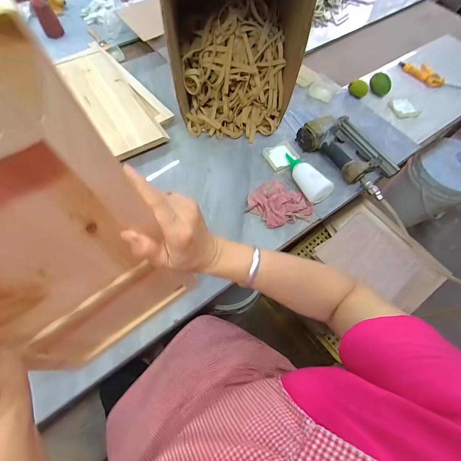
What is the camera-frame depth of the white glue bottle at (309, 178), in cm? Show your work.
Edges: (285, 154), (332, 192)
Physical span across the view ≈ 14.8 cm
Apparent span = √((332 − 285)² + (192 − 154)²) = 60 px
Focal length ≈ 240 px
Distance from the camera = focal length × physical span ÷ apparent span = 240 × 14.8 ÷ 60 = 59.2 cm
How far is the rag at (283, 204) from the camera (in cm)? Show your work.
Edges: (247, 206), (313, 206)
Physical span across the view ≈ 15.6 cm
Apparent span = 313 − 247 = 66 px
Distance from the camera = focal length × physical span ÷ apparent span = 240 × 15.6 ÷ 66 = 56.7 cm
